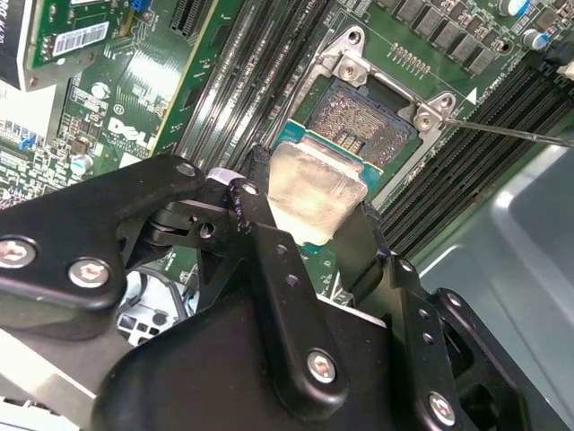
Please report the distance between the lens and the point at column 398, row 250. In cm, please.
Looks like 22.6 centimeters.
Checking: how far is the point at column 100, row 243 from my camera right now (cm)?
Close to 6.7 centimeters.
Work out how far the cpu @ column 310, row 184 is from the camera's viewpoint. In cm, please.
It's 14.4 centimeters away.
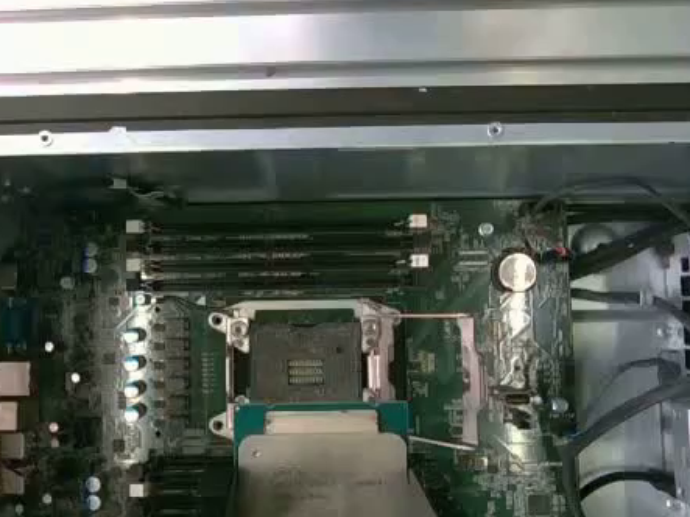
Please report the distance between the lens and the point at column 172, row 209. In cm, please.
Looks like 32.9 centimeters.
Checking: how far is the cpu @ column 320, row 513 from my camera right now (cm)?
Close to 15.6 centimeters.
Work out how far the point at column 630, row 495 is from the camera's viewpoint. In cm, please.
It's 35.2 centimeters away.
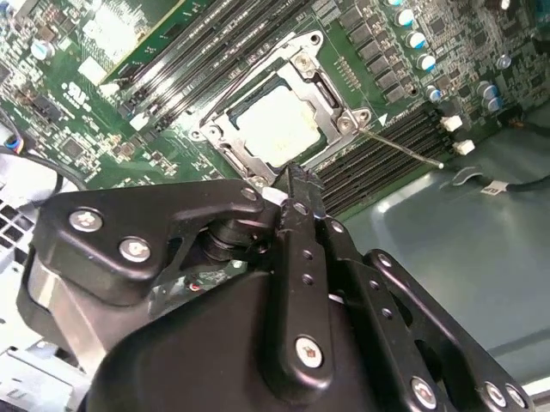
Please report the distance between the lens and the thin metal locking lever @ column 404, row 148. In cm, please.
Looks like 22.6 centimeters.
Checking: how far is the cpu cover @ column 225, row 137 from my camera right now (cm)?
Close to 21.8 centimeters.
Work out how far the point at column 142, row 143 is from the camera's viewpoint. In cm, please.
It's 22.8 centimeters away.
